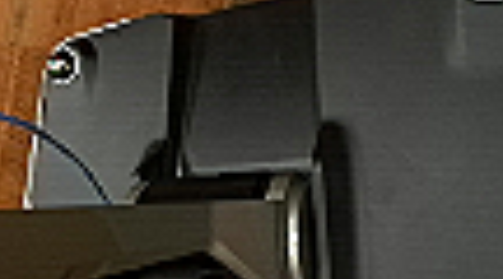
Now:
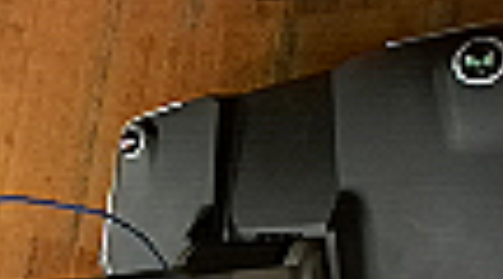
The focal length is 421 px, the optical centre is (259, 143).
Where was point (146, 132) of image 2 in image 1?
[82, 54]
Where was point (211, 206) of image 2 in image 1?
[164, 141]
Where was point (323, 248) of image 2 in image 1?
[309, 184]
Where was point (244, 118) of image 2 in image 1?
[203, 42]
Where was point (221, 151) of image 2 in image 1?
[176, 77]
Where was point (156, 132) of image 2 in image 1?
[94, 55]
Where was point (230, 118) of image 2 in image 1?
[186, 41]
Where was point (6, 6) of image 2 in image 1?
out of view
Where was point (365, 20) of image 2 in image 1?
out of view
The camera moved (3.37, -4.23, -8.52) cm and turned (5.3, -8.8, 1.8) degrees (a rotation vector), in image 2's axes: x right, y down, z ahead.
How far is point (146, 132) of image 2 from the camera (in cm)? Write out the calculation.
Same point in image 1: (82, 54)
Lens distortion: small
Corrected for the turn = (82, 54) rotated by (-5.3, 8.8, -1.8) degrees = (154, 102)
Shift in y = 102 - 132 = -30 px
Pixels from centre = 102 - 143 = -41 px
Depth = (focal length * move down - pixels from centre * move ahead) / shift = (421 * (-4.23) - (-41) * (-8.52)) / (-30) = (-1780.83 - 349.32) / (-30) = -2130.15 / (-30) = 71.0 cm
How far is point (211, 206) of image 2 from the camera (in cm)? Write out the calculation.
Same point in image 1: (164, 141)
Lens distortion: small
Corrected for the turn = (164, 141) rotated by (-5.3, 8.8, -1.8) degrees = (231, 182)
Shift in y = 182 - 206 = -24 px
Pixels from centre = 182 - 143 = 39 px
Depth = (focal length * move down - pixels from centre * move ahead) / shift = (421 * (-4.23) - 39 * (-8.52)) / (-24) = (-1780.83 - (-332.28)) / (-24) = -1448.55 / (-24) = 60.4 cm
